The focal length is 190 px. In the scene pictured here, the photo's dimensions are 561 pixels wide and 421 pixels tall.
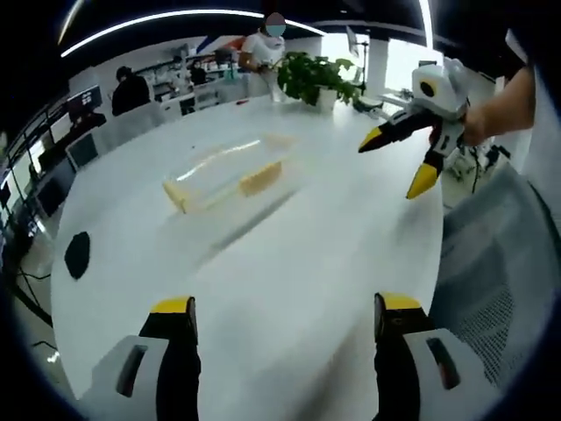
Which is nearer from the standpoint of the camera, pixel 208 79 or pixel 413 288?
pixel 413 288

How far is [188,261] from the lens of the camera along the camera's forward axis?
0.20 m

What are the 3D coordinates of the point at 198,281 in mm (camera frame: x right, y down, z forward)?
(-95, 77, 178)

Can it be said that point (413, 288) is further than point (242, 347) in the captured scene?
Yes

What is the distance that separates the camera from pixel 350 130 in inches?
21.75

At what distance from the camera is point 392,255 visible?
8.00 inches

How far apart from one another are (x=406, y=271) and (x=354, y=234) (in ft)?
0.28

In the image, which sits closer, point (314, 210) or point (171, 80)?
point (314, 210)

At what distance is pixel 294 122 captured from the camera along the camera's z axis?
0.60m

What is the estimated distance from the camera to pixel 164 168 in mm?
369

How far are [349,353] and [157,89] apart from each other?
15.691ft

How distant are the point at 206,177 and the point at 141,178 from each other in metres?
0.20

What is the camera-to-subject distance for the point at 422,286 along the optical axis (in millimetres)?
166

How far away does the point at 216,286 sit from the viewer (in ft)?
0.58

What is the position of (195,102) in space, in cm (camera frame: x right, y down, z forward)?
(-139.8, -170.5, 229.8)

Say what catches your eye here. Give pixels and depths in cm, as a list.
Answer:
- white round table (289, 290): 17.7 cm

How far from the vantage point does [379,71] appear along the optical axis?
3.57 m

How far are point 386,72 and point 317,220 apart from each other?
18.728 ft
